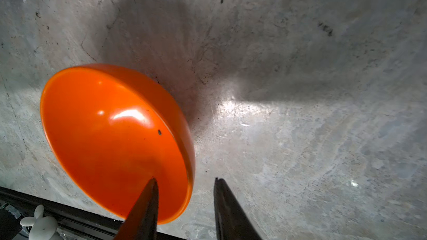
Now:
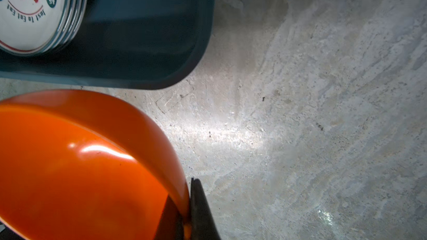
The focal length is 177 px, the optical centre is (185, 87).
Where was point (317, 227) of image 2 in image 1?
[330, 201]
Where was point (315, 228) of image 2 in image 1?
[327, 204]
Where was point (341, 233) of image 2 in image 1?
[372, 208]
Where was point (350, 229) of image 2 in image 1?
[388, 203]
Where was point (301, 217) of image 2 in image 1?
[305, 188]
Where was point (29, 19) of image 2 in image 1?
out of view
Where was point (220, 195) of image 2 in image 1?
hidden
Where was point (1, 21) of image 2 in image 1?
out of view
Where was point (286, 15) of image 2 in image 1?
out of view
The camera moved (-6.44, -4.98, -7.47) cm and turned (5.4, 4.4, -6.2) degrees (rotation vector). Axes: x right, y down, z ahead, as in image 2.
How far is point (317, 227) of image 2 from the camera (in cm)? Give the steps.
Same point in image 1: (330, 201)
Lens distortion: small, but non-square pixels can throw off triangulation
Depth by eye: about 20.8 cm
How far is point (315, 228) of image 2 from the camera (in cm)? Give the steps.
Same point in image 1: (327, 204)
Lens distortion: small, but non-square pixels can throw off triangulation
Depth by eye: about 20.9 cm
